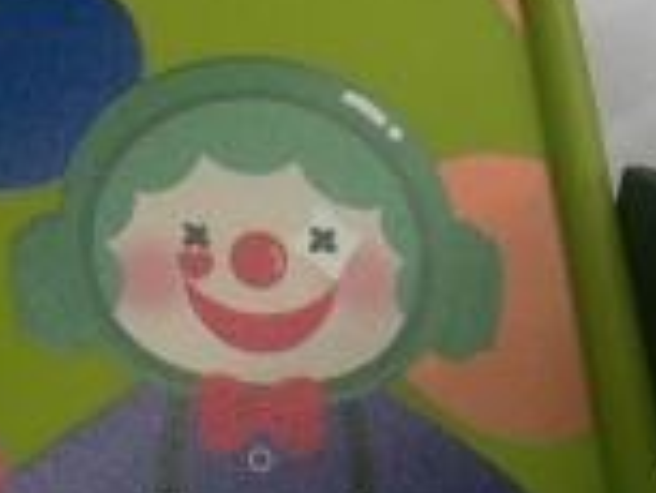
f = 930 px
the spot at (383,353) distance to camera (centimeters) = 8.5
measured depth of the spot at (486,53) (centimeters) = 9.9
the spot at (448,246) to the spot at (383,353) straight line (centimeters) = 1.2
